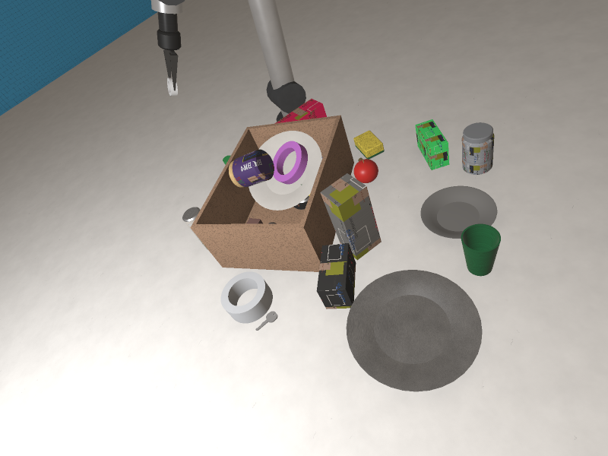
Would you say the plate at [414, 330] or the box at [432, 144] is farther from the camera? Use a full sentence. Between the plate at [414, 330] and the box at [432, 144], the greater distance from the camera belongs to the box.
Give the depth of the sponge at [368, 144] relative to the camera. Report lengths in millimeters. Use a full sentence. Looking through the camera, the sponge at [368, 144] is about 1131 mm away.
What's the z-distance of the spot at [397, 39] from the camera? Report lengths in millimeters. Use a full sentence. The spot at [397, 39] has a depth from the camera of 1585 mm.
